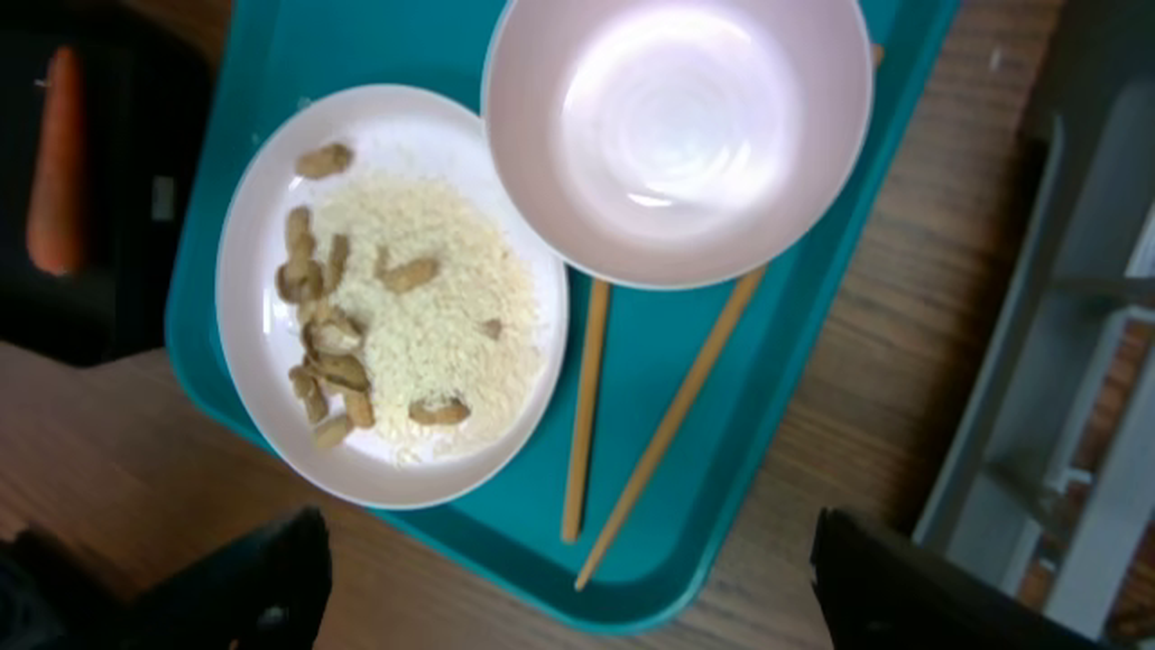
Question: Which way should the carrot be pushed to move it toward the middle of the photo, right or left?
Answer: right

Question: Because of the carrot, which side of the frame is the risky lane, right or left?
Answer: left

